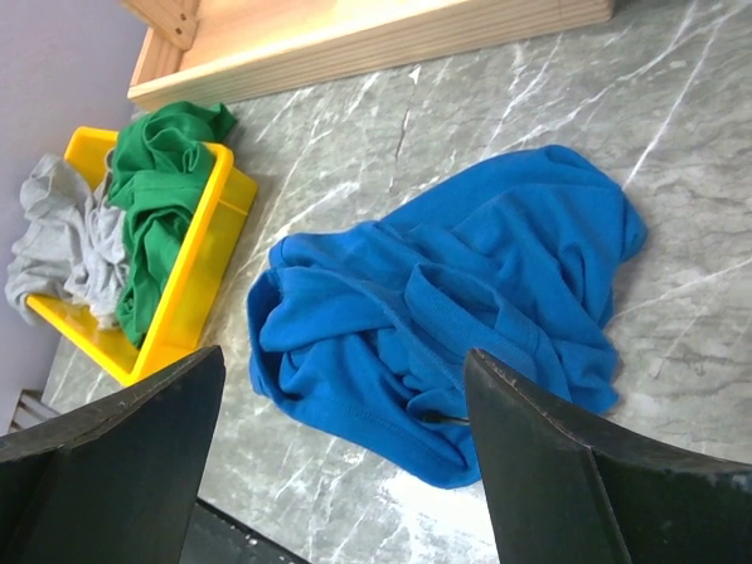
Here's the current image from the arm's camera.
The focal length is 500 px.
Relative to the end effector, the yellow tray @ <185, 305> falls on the left.
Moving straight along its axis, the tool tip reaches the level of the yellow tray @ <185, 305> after 22.3 centimeters.
